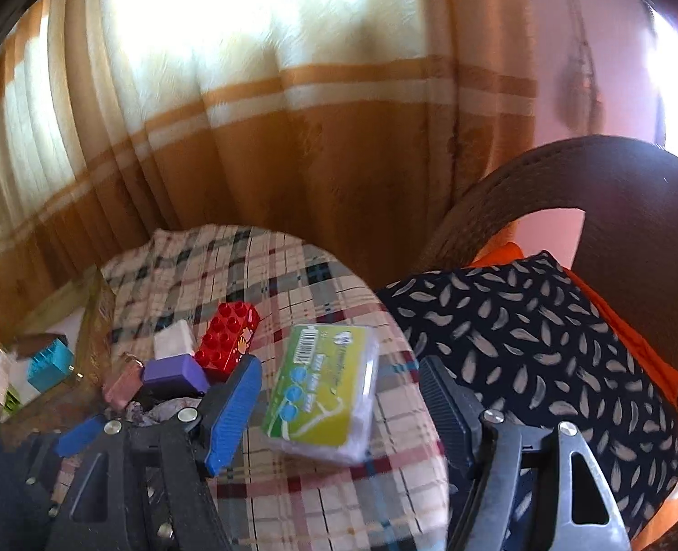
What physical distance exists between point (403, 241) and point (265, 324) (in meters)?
0.34

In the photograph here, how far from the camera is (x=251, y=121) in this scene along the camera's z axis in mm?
393

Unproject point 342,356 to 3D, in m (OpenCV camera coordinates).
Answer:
(0.002, 0.043, 0.143)

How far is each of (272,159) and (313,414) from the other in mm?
432

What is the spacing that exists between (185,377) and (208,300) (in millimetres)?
114

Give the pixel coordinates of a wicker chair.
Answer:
(608, 192)

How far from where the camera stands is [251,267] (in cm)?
26.7

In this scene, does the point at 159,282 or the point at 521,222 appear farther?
the point at 521,222

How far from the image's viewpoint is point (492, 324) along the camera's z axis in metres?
0.25

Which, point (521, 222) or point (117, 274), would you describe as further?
point (521, 222)

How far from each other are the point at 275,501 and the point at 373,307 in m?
0.15

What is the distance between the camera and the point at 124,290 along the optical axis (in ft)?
0.96

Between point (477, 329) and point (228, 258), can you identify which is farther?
point (228, 258)

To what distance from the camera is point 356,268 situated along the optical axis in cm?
53.3

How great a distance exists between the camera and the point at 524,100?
296 millimetres

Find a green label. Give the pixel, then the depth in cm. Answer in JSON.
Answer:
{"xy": [322, 396], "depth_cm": 12.7}

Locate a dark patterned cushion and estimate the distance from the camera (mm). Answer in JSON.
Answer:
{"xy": [540, 346], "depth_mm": 217}

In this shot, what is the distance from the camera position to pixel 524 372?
0.657ft

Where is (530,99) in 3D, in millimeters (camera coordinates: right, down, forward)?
(299, -282, 294)

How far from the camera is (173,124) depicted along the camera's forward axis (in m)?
0.40
